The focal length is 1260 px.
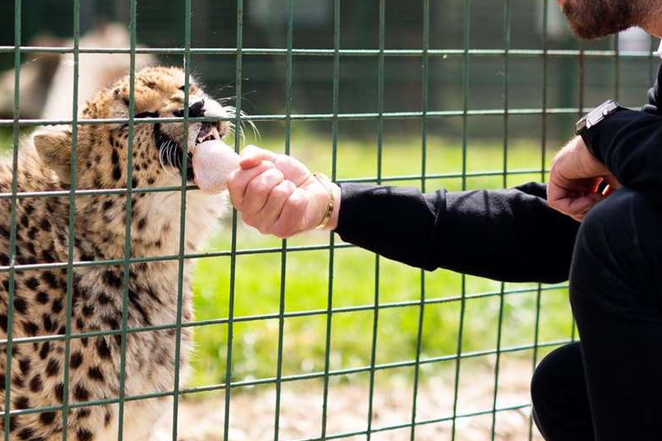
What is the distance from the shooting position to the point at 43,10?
14.8 meters

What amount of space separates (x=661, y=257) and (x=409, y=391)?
10.7ft

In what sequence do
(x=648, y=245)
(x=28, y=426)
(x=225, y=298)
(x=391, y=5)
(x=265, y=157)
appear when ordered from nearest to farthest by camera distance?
(x=648, y=245) → (x=265, y=157) → (x=28, y=426) → (x=225, y=298) → (x=391, y=5)

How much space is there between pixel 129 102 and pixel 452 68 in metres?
11.1

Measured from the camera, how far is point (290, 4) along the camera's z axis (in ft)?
7.87

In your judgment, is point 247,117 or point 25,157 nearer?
point 247,117

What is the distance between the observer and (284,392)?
16.3 feet

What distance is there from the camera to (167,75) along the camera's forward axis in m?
3.11

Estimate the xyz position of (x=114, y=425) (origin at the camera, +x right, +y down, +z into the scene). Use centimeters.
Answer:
(-52, 49, 306)

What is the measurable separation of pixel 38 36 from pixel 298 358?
9.62 m

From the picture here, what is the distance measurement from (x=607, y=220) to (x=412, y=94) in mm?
11365

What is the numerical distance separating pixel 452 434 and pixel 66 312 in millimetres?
897

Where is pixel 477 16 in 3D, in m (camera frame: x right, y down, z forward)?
(1.52, -2.12, 13.01)

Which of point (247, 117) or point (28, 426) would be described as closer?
point (247, 117)

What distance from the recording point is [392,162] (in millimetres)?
10351

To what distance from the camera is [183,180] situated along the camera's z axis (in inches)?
93.9

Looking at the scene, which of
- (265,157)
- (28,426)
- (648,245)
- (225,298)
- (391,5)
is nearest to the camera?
(648,245)

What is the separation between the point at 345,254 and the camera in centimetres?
694

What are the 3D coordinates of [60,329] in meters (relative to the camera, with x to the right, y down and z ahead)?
(-0.65, 0.26, 3.06)

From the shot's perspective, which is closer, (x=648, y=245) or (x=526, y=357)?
(x=648, y=245)

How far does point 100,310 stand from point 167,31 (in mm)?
10755

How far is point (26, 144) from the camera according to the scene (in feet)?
10.5

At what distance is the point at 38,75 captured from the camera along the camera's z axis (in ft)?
33.3
